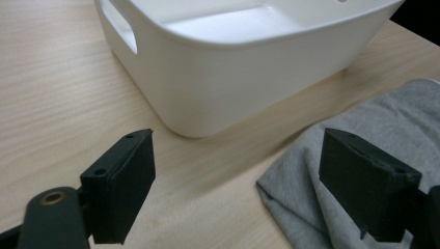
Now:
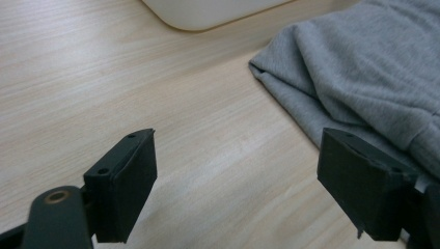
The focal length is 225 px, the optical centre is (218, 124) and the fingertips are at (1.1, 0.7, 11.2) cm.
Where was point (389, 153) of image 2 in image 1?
out of view
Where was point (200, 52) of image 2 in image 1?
[204, 166]
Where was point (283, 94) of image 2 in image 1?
[294, 233]
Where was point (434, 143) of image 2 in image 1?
out of view
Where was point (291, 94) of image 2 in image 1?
[302, 233]
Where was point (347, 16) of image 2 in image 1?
[357, 124]
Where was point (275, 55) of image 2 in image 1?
[285, 182]
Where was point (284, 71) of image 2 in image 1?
[295, 202]
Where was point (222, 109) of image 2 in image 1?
out of view
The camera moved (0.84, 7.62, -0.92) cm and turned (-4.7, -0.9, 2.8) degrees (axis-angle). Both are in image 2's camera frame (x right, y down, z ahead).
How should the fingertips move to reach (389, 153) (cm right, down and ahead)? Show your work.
In image 1: out of view, so can't triangulate
Depth by eye ≈ 13.7 cm
Right of the camera = (x - centre x) × depth / focal length = (389 - 218) × 13.7 / 225 = 10.4 cm
Down from the camera = (y - centre y) × depth / focal length = (153 - 124) × 13.7 / 225 = 1.8 cm
From the fingertips = (right, down, depth) - fingertips = (10.4, 1.8, 13.7) - (1.1, 0.7, 11.2) = (9.3, 1.1, 2.5) cm
Would closing now pinch that exact spot? no
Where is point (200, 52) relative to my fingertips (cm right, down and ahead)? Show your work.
In image 1: (204, 166)
Lens distortion: small
Without the rotation = (204, 166) rotated by (4.7, 0.9, -2.8) degrees = (209, 148)
Shift in y = 148 - 52 = 96 px
Pixels from centre = 148 - 124 = 24 px
Depth = (focal length × move down - pixels from centre × move ahead) / shift = (225 × 7.62 - 24 × (-0.92)) / 96 = (1714.5 - (-22.08)) / 96 = 1736.58 / 96 = 18.1 cm
Right of the camera = (x - centre x) × depth / focal length = (200 - 218) × 18.1 / 225 = -1.4 cm
Down from the camera = (y - centre y) × depth / focal length = (52 - 124) × 18.1 / 225 = -5.8 cm
From the fingertips = (right, down, depth) - fingertips = (-1.4, -5.8, 18.1) - (1.1, 0.7, 11.2) = (-2.5, -6.5, 6.9) cm
Would closing now pinch that exact spot? no
